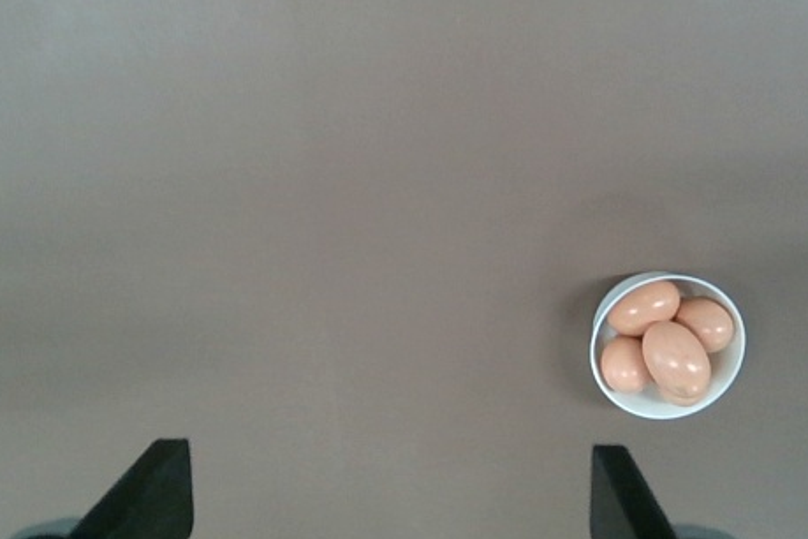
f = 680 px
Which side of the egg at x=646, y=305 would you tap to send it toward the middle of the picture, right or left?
right
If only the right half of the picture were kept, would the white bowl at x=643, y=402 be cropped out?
no
